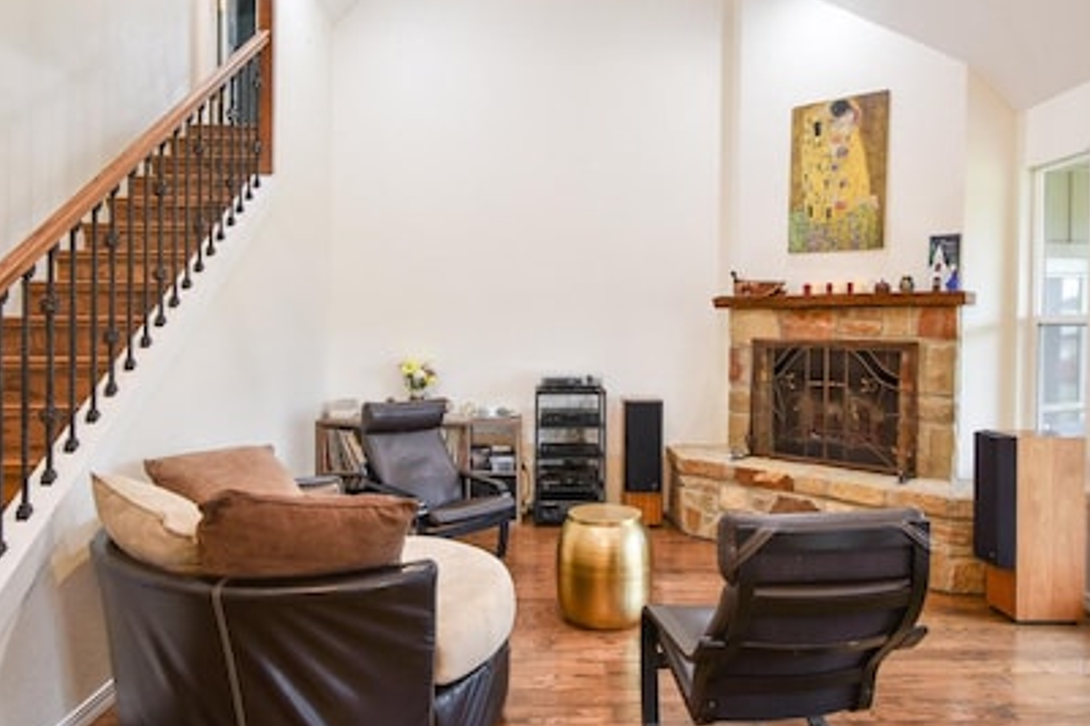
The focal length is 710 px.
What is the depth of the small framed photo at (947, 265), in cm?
445.3
